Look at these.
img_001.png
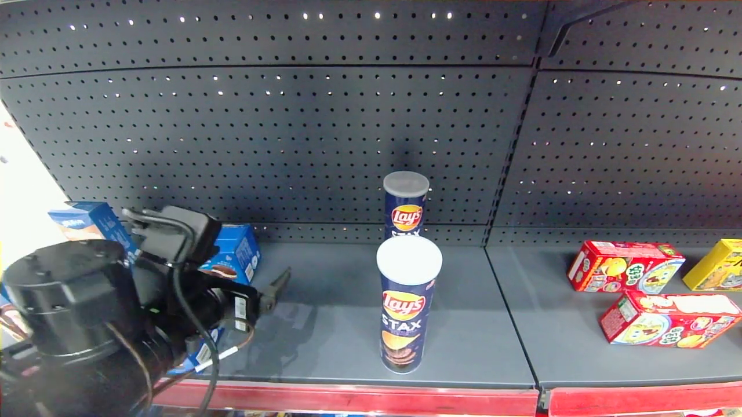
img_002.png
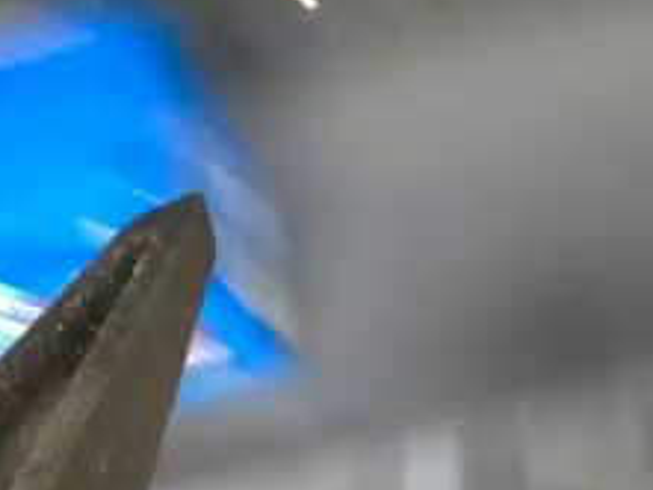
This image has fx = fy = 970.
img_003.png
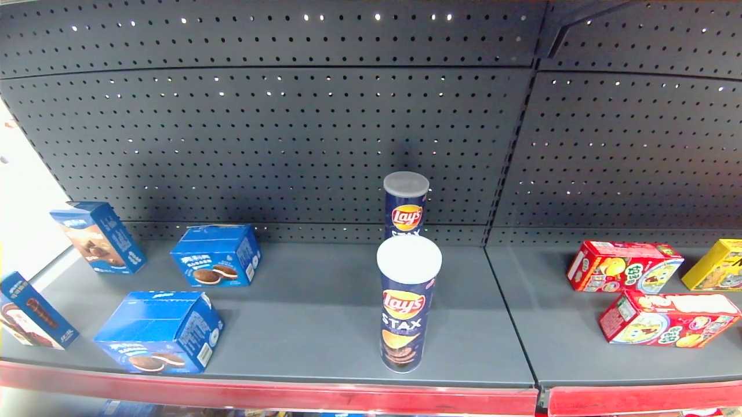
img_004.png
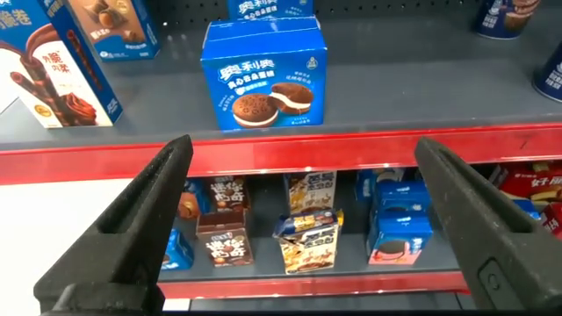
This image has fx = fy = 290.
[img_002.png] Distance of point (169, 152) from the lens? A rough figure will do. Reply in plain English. The estimated depth of point (169, 152) from the camera is 0.24 meters.
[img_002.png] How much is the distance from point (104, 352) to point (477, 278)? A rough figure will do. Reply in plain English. Straight-line distance, point (104, 352) to point (477, 278): 0.21 meters.
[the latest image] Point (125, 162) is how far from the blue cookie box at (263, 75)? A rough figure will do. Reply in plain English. The distance of the blue cookie box at (263, 75) from point (125, 162) is about 0.20 meters.
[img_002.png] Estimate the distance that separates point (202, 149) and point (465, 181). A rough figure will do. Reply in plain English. The actual distance between point (202, 149) and point (465, 181) is close to 0.10 meters.
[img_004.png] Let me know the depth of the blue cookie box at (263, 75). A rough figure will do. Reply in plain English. Seen from the camera, the blue cookie box at (263, 75) lies at a depth of 0.26 meters.
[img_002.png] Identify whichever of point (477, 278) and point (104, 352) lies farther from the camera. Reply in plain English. Looking at point (477, 278) and point (104, 352), the one further back is point (477, 278).
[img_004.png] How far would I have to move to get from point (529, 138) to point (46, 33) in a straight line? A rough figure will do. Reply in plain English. Measured in 3D, the distance from point (529, 138) to point (46, 33) is 0.50 meters.
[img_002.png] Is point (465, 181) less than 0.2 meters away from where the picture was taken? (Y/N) N
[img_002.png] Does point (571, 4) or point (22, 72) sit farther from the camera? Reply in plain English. In terms of distance to the camera, between point (571, 4) and point (22, 72) the larger belongs to point (571, 4).
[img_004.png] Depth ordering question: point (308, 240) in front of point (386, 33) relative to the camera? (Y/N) N
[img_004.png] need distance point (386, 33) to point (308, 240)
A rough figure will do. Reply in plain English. The estimated distance from point (308, 240) to point (386, 33) is 0.40 meters.
